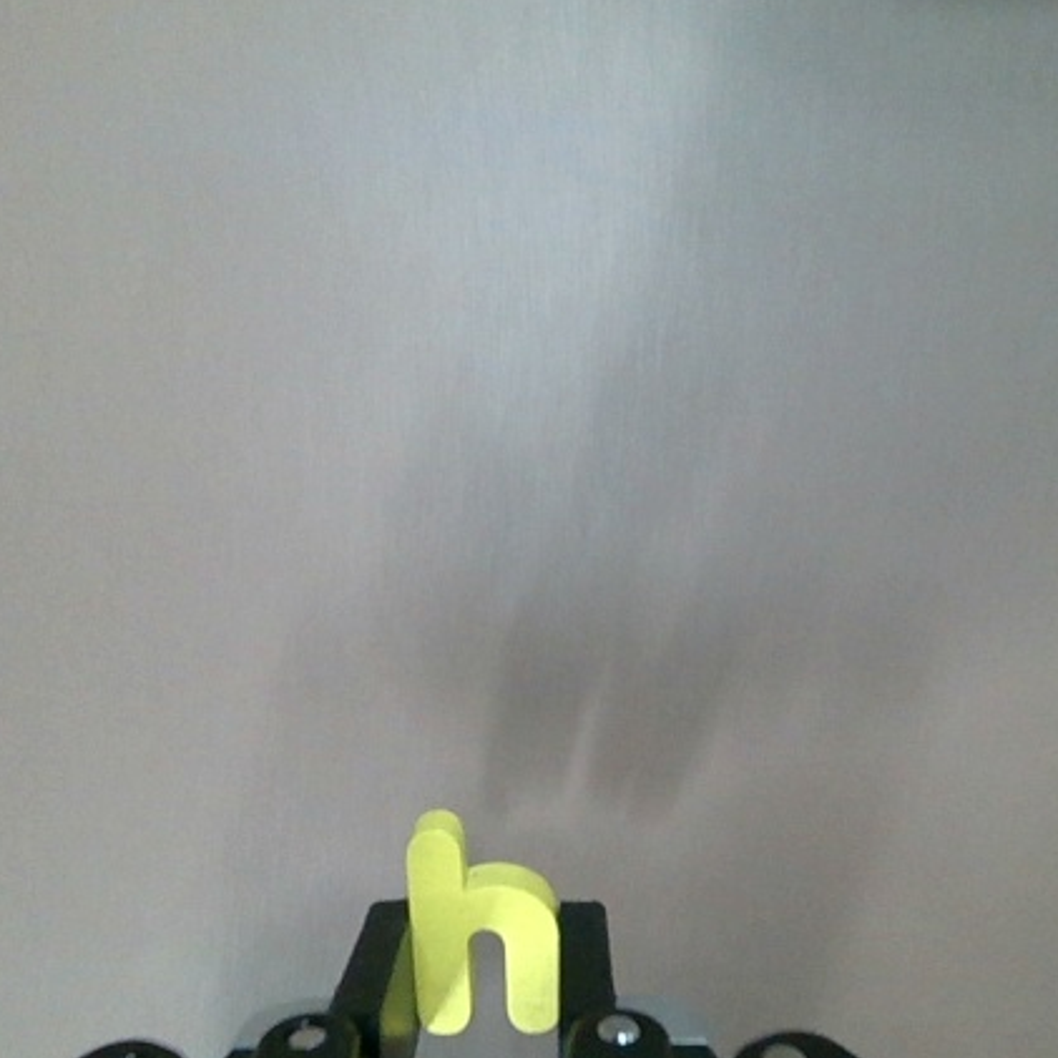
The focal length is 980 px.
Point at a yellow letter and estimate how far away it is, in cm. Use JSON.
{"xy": [498, 895], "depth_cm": 14.3}
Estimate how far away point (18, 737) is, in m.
0.199
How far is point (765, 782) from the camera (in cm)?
19.6
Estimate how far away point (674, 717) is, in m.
0.196
